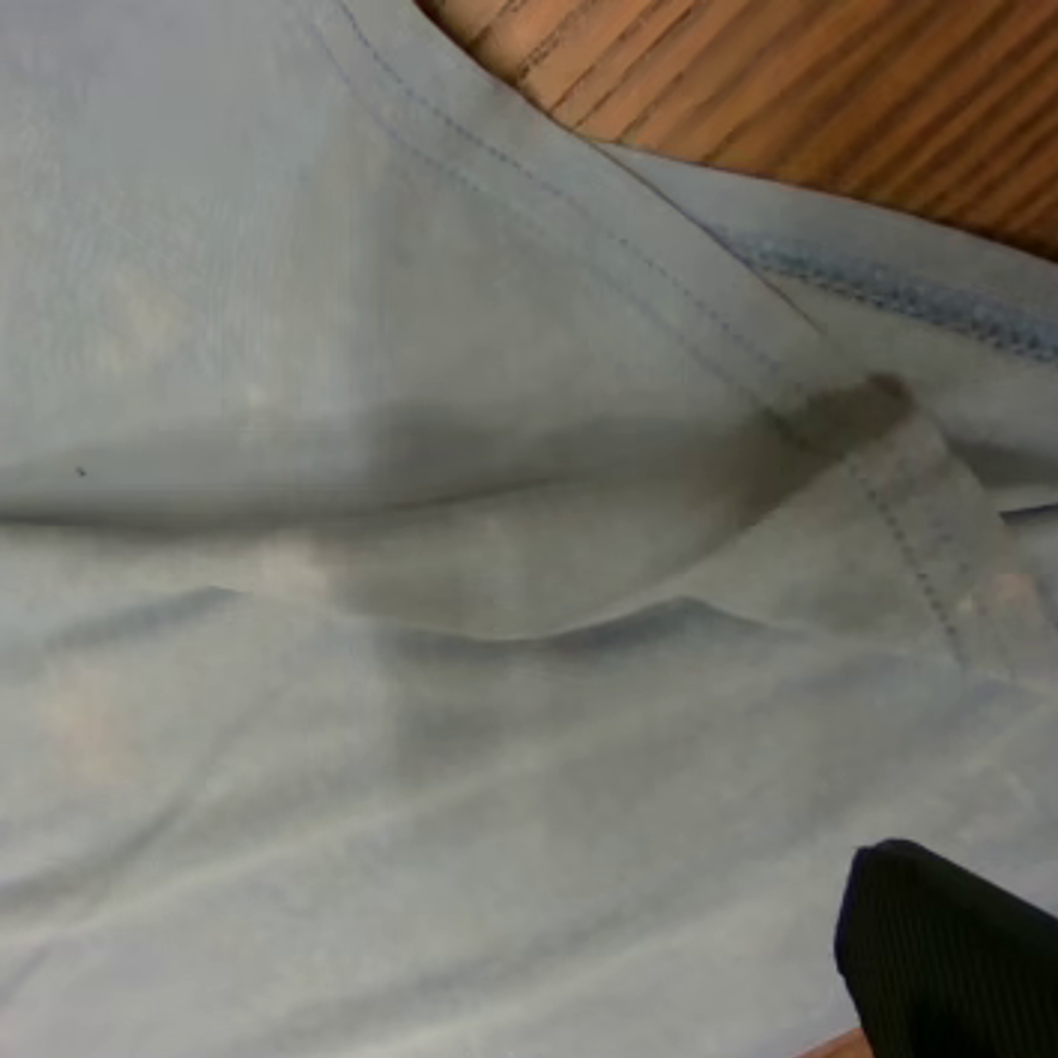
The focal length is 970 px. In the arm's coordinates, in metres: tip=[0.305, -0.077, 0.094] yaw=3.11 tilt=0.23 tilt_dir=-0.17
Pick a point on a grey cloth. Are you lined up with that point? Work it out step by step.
Grey cloth: pixel (354, 512)
Going straight down, the gripper lands at: (509, 521)
Error right in the image ≈ -0.031 m
Error up in the image ≈ -0.003 m
Image right, in the arm's axes = (cos(yaw), sin(yaw)) = (cos(3.11), sin(3.11)) = (-1.000, 0.032)
Image up, in the arm's axes = (-sin(yaw), cos(yaw)) = (-0.032, -1.000)
Move = error right × image right + error up × image up = -0.031 × (-1.000, 0.032) + (-0.003) × (-0.032, -1.000) = (0.031, 0.002) m
New position = tip + move = (0.305, -0.077) + (0.031, 0.002) = (0.336, -0.075) m
Length of the move = √(0.031² + 0.002²) = 0.031 m
Lined up (within 0.02 m)? 0.031 ≥ 0.02, so no
